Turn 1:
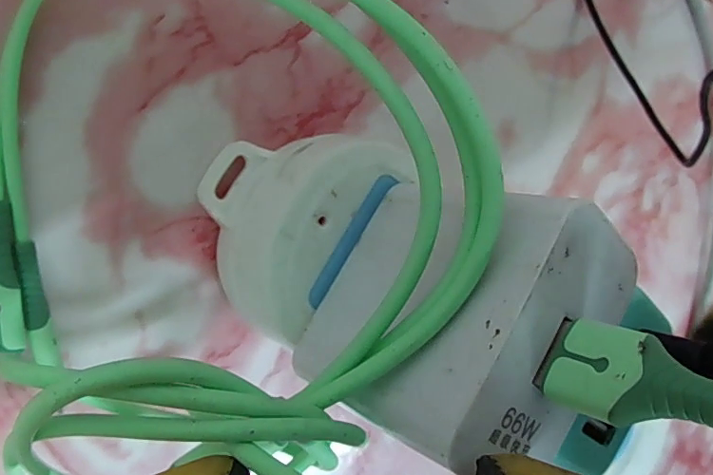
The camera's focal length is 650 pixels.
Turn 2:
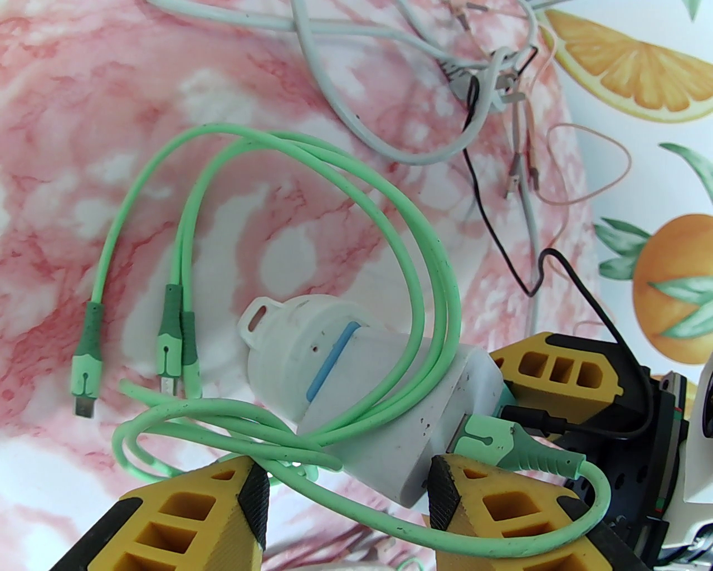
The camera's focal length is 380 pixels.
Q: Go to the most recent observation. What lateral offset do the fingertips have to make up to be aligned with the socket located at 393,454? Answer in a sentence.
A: The left-right offset of the socket located at 393,454 with respect to the end effector is 0.018 metres right.
